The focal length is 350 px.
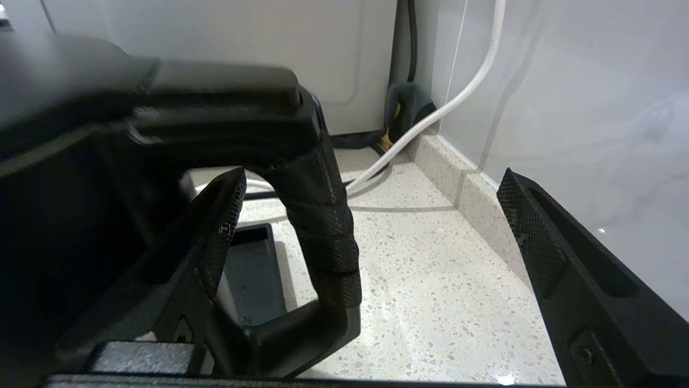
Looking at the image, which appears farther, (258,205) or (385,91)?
(385,91)

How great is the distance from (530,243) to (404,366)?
6.52 inches

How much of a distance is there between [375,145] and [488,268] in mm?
209

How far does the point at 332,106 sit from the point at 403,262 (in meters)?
0.201

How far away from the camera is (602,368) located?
0.069m

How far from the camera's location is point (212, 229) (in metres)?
0.091

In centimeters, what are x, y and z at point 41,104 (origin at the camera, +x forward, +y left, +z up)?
(6.6, 5.8, 1.8)

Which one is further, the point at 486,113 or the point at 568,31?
the point at 486,113

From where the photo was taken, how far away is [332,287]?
132 millimetres

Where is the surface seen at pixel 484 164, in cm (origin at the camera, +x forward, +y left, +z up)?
(32.7, -12.8, 3.1)

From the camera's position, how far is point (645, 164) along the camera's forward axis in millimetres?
199

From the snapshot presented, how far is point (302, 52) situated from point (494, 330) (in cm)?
30.5

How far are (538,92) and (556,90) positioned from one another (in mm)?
16

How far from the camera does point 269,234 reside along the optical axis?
290 mm

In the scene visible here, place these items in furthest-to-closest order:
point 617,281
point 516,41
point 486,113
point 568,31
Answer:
1. point 486,113
2. point 516,41
3. point 568,31
4. point 617,281

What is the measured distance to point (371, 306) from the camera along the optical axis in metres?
0.268

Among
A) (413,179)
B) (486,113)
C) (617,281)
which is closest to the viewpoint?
(617,281)

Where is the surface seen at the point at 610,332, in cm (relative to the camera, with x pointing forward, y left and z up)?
(6.7, -5.0, -2.6)

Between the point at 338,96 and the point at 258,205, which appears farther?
the point at 338,96

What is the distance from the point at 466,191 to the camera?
0.336m

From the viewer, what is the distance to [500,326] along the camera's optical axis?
257 millimetres

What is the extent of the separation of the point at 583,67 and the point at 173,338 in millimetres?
268

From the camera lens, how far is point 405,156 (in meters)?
0.432
